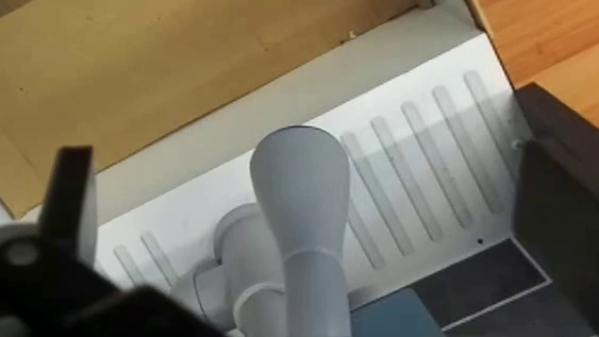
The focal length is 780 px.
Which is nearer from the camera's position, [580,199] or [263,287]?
[580,199]

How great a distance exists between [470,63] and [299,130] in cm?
17.3

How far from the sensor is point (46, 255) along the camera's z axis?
111 mm

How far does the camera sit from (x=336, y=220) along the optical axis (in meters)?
0.275

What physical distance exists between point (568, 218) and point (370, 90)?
0.289m

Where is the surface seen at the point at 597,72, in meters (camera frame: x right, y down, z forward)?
(0.157, -0.053, 0.445)

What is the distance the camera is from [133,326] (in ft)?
0.298

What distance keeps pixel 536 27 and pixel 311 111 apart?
0.127 m

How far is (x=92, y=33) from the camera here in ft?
1.610

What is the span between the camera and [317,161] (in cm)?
28.7

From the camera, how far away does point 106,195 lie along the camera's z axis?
0.487 m

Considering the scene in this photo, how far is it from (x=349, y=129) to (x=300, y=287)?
198 mm

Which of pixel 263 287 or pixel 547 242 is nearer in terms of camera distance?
pixel 547 242

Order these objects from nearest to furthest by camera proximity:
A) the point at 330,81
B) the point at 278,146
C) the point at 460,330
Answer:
1. the point at 278,146
2. the point at 460,330
3. the point at 330,81

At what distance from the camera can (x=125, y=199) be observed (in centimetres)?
46.5

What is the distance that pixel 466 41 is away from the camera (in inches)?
16.98

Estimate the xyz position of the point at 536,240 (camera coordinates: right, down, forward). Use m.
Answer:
(0.046, 0.014, 0.165)

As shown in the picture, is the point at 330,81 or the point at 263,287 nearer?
the point at 263,287

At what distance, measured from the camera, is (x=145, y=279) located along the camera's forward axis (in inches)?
17.96

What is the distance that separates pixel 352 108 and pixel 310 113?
26 mm

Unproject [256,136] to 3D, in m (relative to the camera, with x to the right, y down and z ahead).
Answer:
(-0.025, -0.019, 0.455)

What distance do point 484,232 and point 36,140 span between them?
289 millimetres

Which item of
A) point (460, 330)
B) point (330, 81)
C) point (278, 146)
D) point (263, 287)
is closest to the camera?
point (278, 146)
